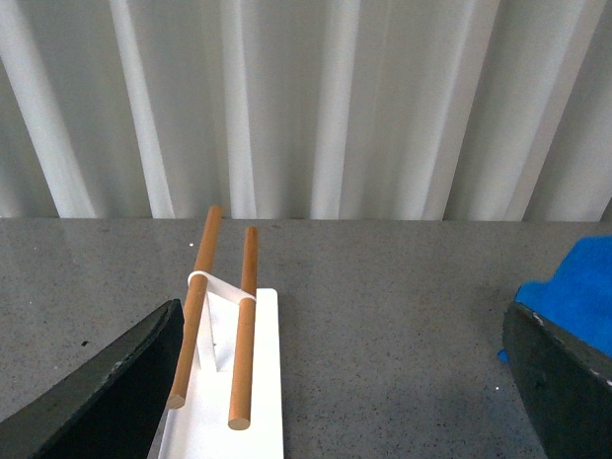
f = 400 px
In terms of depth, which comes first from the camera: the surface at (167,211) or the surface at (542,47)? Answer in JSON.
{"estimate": "surface at (542,47)"}
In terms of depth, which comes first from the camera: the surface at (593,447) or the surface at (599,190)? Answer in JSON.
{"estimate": "surface at (593,447)"}
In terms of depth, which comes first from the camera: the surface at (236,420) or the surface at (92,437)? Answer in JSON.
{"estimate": "surface at (92,437)"}
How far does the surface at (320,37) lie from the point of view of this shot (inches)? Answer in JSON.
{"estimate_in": 21.6}
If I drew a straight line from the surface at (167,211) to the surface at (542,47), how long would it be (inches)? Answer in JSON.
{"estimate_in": 24.8}
